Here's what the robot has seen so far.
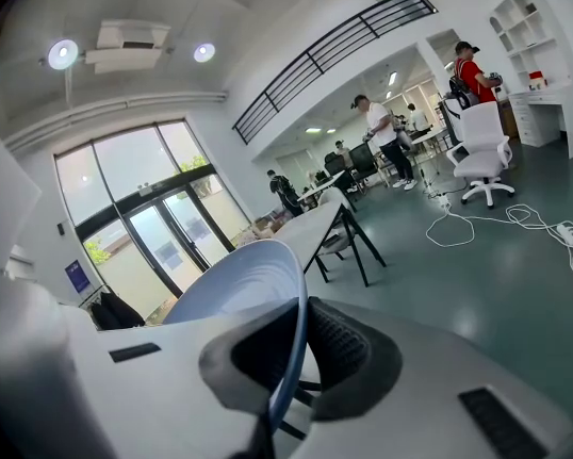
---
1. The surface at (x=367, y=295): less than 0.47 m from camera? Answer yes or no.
No
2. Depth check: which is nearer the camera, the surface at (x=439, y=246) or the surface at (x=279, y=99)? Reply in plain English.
The surface at (x=439, y=246) sits closer.
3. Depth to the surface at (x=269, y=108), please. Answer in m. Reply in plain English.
Maybe 3.75 m.
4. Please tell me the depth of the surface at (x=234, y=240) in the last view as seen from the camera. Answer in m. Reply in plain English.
That's 4.11 m.
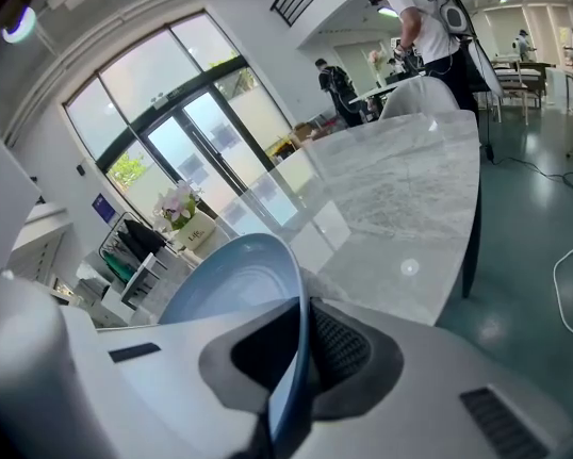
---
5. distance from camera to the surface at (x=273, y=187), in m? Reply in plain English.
That's 0.43 m.
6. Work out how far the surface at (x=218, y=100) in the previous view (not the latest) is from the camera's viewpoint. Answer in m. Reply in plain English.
The camera is 4.17 m from the surface at (x=218, y=100) in the previous view (not the latest).
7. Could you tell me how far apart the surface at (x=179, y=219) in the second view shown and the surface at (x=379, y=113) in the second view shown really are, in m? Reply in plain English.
It comes to 1.69 m.
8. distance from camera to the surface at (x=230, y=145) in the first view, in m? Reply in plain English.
I'd estimate 4.38 m.
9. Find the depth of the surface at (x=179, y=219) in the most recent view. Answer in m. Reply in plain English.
Looks like 0.44 m.
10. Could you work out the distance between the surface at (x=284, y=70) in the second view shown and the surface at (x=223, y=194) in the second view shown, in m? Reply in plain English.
Roughly 2.89 m.
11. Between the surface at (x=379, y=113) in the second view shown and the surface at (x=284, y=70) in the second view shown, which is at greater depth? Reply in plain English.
That's the surface at (x=284, y=70) in the second view shown.
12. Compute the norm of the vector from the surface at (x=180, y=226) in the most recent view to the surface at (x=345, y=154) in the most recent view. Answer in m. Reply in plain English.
Approximately 0.49 m.
